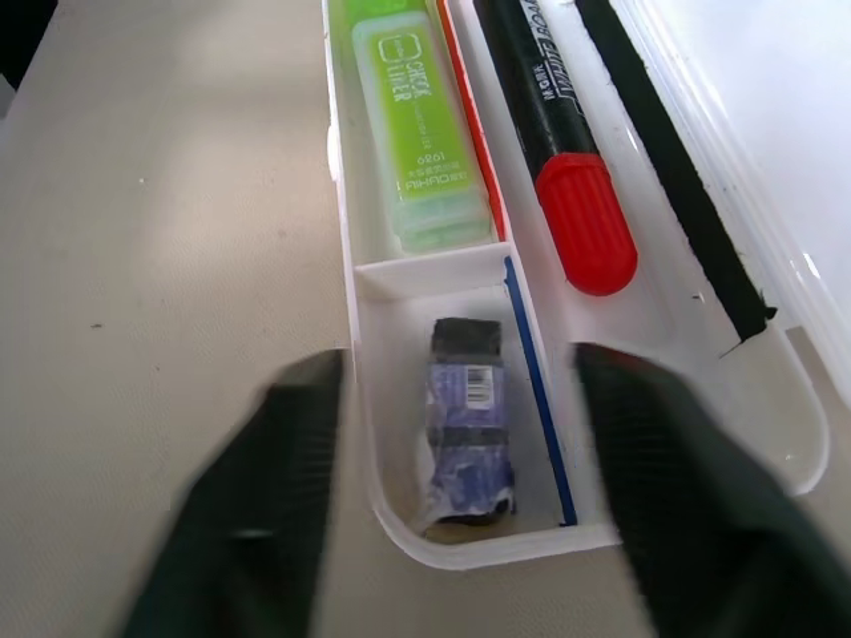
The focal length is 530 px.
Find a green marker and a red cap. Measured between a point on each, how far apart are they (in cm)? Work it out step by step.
Green marker: at (435, 196), depth ≈ 12.4 cm
Red cap: at (577, 198), depth ≈ 12.2 cm
Gap across the image ≈ 3.3 cm
Depth gap = 12.4 − 12.2 = 0.2 cm
Total distance = √(gap across the image² + depth gap²) = √(3.3² + 0.2²) = 3.3 cm
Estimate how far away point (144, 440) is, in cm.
12.5
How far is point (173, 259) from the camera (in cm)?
15.1
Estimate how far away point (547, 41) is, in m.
0.141
